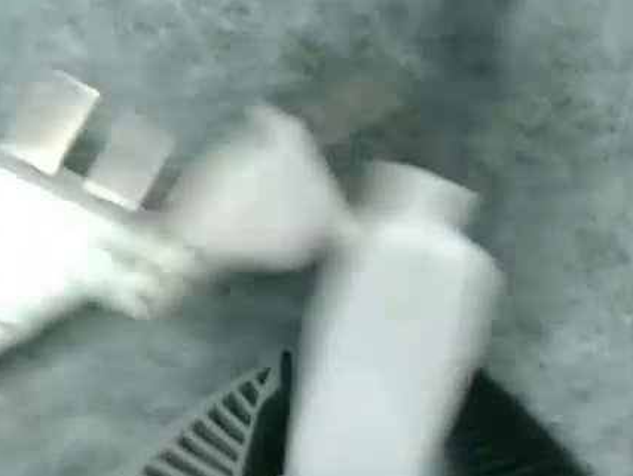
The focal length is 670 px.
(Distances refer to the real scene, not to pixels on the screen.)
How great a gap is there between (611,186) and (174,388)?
0.288 ft

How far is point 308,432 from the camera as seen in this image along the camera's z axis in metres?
0.10

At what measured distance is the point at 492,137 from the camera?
0.393ft

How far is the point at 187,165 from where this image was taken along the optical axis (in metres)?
0.12

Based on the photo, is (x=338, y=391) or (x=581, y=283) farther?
(x=581, y=283)

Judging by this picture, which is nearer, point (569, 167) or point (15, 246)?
point (15, 246)

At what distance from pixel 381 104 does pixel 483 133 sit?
19mm

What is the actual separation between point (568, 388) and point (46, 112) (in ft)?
0.34

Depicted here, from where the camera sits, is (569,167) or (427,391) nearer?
(427,391)

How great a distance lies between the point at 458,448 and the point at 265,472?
0.096 feet

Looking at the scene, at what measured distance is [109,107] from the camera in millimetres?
113

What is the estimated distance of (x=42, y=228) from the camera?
10.1cm

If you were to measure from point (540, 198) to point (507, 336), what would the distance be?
0.03 meters

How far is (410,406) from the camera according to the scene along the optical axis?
10.1cm

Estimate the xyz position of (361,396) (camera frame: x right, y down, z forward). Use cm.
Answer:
(0.7, 2.4, 10.2)

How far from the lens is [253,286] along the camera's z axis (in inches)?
4.66

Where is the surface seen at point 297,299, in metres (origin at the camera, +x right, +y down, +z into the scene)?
(-0.003, 0.011, 0.119)

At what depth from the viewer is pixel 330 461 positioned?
103 millimetres

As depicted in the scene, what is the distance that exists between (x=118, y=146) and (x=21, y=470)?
5.8 cm

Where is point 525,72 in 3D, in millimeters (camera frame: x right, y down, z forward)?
(37, -29, 119)

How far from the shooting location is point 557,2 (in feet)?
0.39
